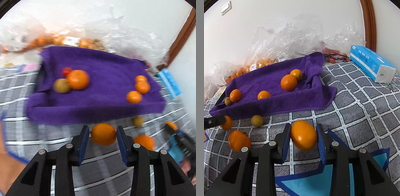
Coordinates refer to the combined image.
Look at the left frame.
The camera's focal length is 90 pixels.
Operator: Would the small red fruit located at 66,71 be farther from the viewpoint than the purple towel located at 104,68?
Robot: Nope
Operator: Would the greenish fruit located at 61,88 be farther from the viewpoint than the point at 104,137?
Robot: Yep
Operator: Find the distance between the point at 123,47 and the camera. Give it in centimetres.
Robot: Approximately 32.5 centimetres.
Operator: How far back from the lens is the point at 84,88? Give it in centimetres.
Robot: I'd estimate 19.5 centimetres.
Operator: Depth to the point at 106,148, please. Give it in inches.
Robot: 5.3 inches from the camera.
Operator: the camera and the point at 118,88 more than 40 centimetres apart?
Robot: Nope
